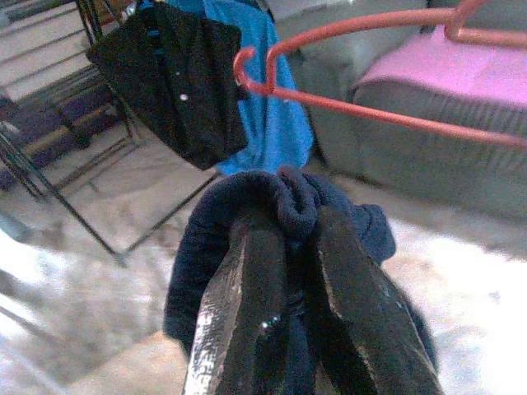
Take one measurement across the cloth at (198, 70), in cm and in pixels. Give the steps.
Actual size ~ 31.7 cm
Edge pixels: (141, 120), (240, 35)
Apparent size = sqrt((240 - 141)**2 + (120 - 35)**2) = 130 px
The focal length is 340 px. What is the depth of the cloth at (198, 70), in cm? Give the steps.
Distance = focal length * actual size / apparent size = 340 * 31.7 / 130 = 82.9 cm
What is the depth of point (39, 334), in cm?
105.4
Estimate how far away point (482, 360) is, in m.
0.77
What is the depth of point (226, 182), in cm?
9.3
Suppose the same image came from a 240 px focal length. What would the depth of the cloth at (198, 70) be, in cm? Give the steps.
Distance = focal length * actual size / apparent size = 240 * 31.7 / 130 = 58.5 cm
